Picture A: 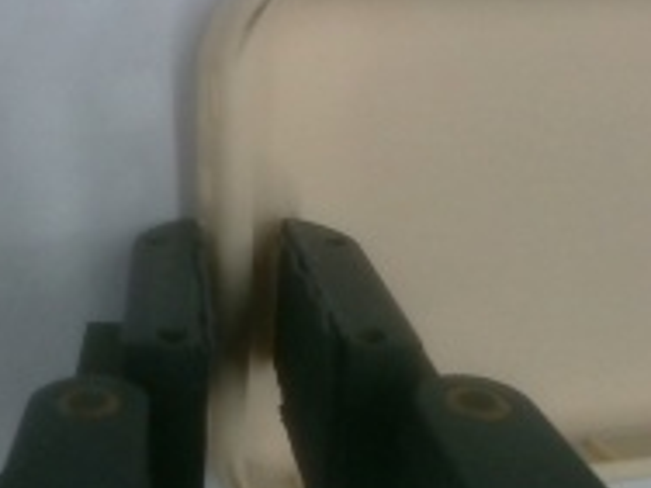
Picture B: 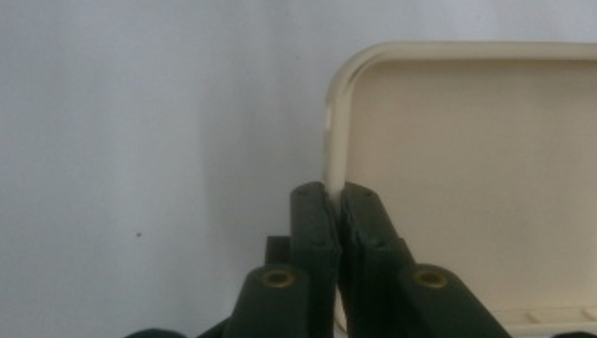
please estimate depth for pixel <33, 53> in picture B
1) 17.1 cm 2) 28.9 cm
1

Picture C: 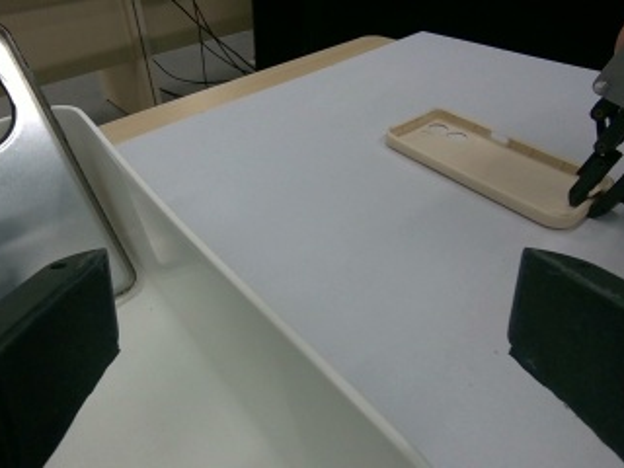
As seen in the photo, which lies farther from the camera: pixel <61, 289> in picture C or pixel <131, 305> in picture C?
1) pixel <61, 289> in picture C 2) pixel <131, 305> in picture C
2

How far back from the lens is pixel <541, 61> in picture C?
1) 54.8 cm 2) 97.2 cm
1

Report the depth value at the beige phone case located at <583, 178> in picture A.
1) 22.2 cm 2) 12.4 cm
2

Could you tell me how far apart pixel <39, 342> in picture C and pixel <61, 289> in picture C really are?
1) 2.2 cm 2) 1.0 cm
2

